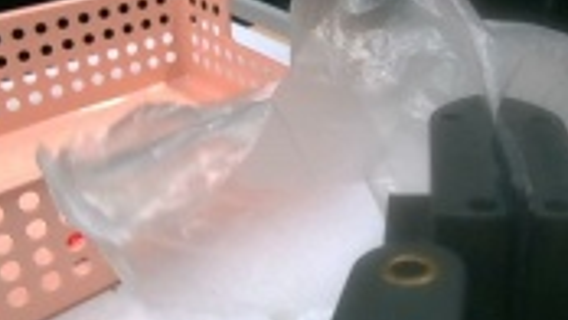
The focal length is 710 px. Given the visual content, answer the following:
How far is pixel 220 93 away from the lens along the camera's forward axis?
22.15 inches

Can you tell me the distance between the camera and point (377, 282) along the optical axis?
0.071 metres

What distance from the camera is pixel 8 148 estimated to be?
511 mm

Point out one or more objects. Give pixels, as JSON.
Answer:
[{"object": "film", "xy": [380, 73]}]

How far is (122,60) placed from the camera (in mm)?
558

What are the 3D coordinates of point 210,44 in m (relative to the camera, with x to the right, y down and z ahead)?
(-0.052, -0.088, 0.557)

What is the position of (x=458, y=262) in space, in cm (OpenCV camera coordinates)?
(1.8, 1.1, 7.2)

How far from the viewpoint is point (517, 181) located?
0.276 ft

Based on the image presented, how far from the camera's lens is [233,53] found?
54.3 cm

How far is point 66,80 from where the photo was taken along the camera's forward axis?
53.8 cm

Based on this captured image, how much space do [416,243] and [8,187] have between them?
0.276 metres

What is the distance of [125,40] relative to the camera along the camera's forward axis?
556mm
